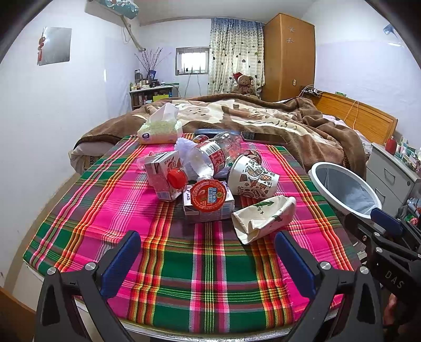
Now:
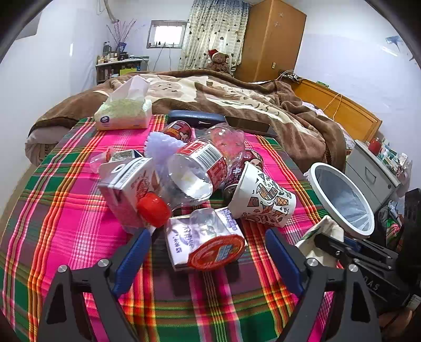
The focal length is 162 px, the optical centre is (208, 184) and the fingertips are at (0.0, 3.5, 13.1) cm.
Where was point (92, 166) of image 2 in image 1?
[138, 165]
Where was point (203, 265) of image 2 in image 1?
[200, 204]
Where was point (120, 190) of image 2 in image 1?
[158, 163]
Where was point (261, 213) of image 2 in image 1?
[251, 187]
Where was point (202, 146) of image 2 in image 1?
[208, 143]
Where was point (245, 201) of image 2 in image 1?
[238, 177]
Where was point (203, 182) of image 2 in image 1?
[208, 163]
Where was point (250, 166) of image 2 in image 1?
[244, 157]
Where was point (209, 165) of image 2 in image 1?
[210, 153]
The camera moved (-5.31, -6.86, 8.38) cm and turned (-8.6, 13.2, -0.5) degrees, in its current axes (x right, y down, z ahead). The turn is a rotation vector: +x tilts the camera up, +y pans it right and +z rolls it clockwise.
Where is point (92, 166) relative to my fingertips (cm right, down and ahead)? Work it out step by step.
In image 1: (138, 165)
Lens distortion: large, but it mostly cancels out here
With the camera's turn undone = (138, 165) rotated by (8.6, -13.2, 0.5) degrees = (85, 134)
Disparity in y = 134 − 166 = -32 px
Pixels from centre = 134 − 184 = -50 px
Depth = (focal length × move down − pixels from centre × move ahead) / disparity = (162 × (-6.86) − (-50) × 8.38) / (-32) = (-1111.32 − (-419)) / (-32) = -692.32 / (-32) = 21.6 cm
Right of the camera ≈ -19.1 cm
Down from the camera ≈ -3.0 cm
From the fingertips = (right, down, depth) − fingertips = (-19.1, -3.0, 21.6) − (0.0, 3.5, 13.1) = (-19.1, -6.5, 8.5) cm
Would closing now pinch that exact spot? no
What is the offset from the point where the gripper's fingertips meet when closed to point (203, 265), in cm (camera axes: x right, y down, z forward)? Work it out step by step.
In image 1: (200, 204)
Lens distortion: too large to triangulate
Depth ≈ 11.5 cm
Right of the camera ≈ -0.5 cm
Down from the camera ≈ 6.3 cm
From the fingertips = (right, down, depth) − fingertips = (-0.5, 6.3, 11.5) − (0.0, 3.5, 13.1) = (-0.5, 2.8, -1.6) cm
Would closing now pinch that exact spot? no
